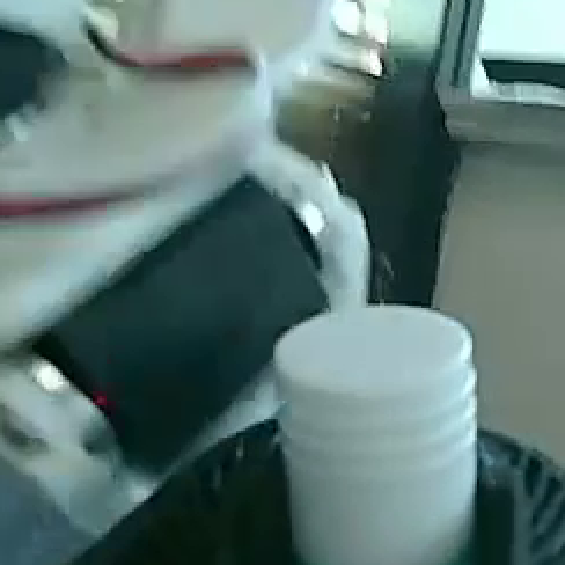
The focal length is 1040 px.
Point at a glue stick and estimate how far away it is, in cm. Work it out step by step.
Location: (373, 378)
Edge pixels: (302, 564), (469, 554)
Span in the image = √((469 - 302)² + (564 - 554)²) = 167 px
Real span ≈ 1.8 cm
Distance = focal length · real span / span in the image = 1040 · 1.8 / 167 = 11.2 cm
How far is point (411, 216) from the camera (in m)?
0.74
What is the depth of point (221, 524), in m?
0.10
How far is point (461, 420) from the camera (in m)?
0.11
